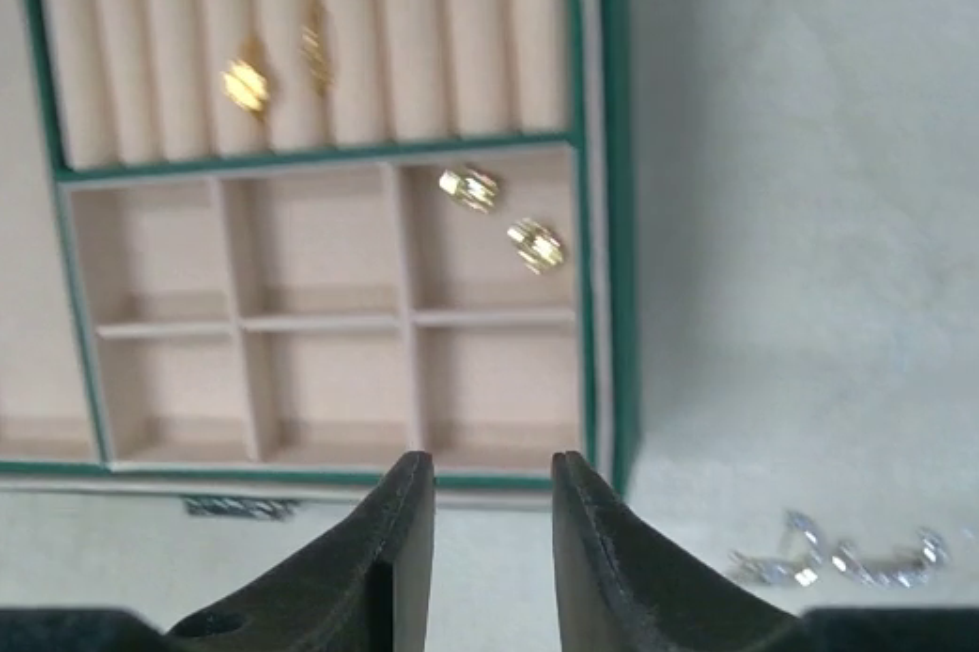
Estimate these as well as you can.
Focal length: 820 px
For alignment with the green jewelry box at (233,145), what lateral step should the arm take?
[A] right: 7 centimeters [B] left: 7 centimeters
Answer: [B] left: 7 centimeters
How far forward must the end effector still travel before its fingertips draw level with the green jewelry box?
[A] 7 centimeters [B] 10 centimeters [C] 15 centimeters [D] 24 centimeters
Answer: [B] 10 centimeters
